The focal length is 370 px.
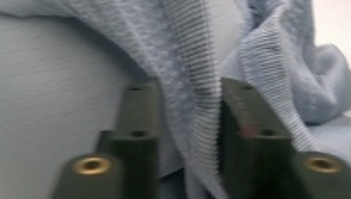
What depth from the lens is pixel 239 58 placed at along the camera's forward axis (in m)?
0.146

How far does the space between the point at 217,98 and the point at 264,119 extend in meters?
0.021

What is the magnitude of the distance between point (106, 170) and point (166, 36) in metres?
0.059

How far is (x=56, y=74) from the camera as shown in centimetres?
13.1

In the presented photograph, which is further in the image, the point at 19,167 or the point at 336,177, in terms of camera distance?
the point at 19,167

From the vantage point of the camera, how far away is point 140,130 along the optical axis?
0.086m

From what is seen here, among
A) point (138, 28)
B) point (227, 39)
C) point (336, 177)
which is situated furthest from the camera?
point (227, 39)

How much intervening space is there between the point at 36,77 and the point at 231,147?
0.077m

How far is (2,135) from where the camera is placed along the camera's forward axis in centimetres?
13.6

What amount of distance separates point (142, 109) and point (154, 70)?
26 mm

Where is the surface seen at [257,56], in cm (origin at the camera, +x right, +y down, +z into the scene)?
(3.2, -1.6, 14.4)

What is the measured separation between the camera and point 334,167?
0.248 ft

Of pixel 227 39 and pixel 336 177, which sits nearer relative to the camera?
pixel 336 177

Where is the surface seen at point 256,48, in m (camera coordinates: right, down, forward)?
(0.031, -0.019, 0.145)

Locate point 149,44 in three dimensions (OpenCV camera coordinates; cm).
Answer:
(-0.8, -1.7, 11.9)

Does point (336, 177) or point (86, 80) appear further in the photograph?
point (86, 80)

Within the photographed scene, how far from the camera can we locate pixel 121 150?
0.082 meters

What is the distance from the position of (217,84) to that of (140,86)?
23 millimetres

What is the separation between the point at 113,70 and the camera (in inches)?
5.19

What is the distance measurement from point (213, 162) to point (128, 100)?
0.031 meters

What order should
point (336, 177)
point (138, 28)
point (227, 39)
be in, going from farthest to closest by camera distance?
point (227, 39) → point (138, 28) → point (336, 177)

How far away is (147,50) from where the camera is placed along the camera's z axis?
11.9 centimetres

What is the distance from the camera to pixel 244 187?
0.087m
